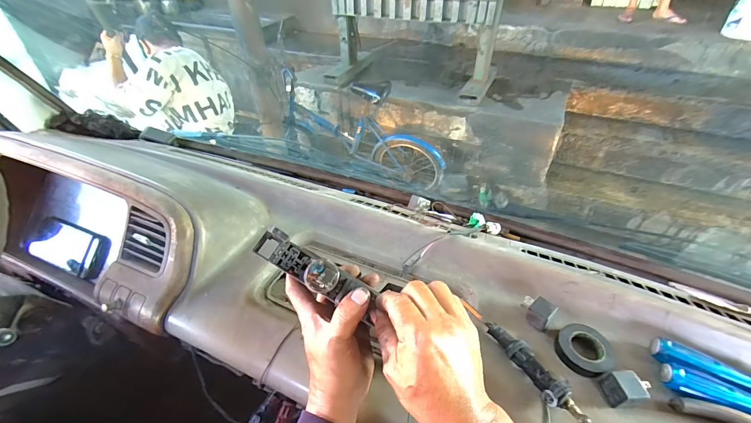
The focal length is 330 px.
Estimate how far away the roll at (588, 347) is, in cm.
39.1
